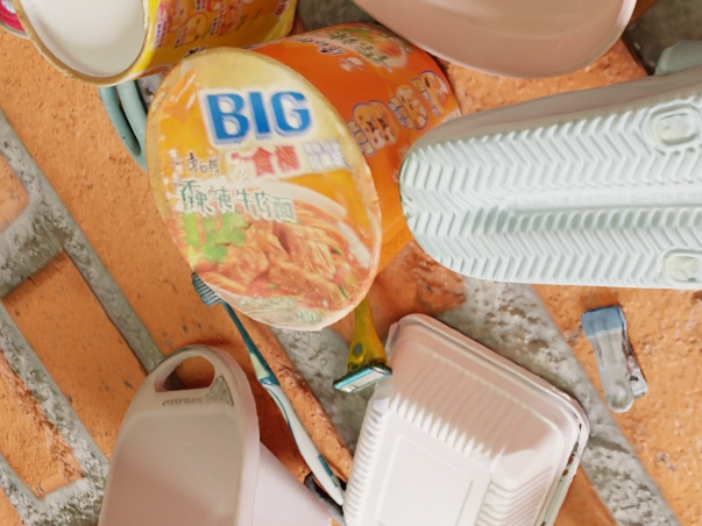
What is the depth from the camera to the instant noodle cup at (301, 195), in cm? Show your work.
Edges: (147, 112), (458, 112)
Real size across the line of sight ≈ 16.5 cm
Size in pixels = 458 − 147 = 311 px
Focal length ≈ 1070 px
Distance from the camera = focal length × real size ÷ size in pixels = 1070 × 16.5 ÷ 311 = 56.8 cm
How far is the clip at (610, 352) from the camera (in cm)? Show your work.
Edges: (596, 308), (630, 409)
Real size across the line of sight ≈ 5.7 cm
Size in pixels = √((630 − 596)² + (409 − 308)²) = 107 px
Distance from the camera = focal length × real size ÷ size in pixels = 1070 × 5.7 ÷ 107 = 57.0 cm
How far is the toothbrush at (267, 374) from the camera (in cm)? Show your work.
Edges: (197, 275), (341, 503)
Real size across the line of sight ≈ 18.4 cm
Size in pixels = √((341 − 197)² + (503 − 275)²) = 270 px
Distance from the camera = focal length × real size ÷ size in pixels = 1070 × 18.4 ÷ 270 = 72.9 cm
